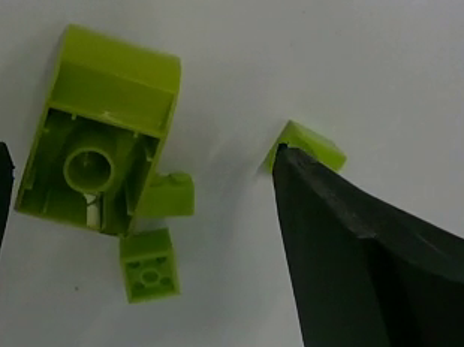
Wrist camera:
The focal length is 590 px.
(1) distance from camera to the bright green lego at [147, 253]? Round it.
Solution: ~7 in.
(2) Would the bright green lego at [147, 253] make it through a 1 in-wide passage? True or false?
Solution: True.
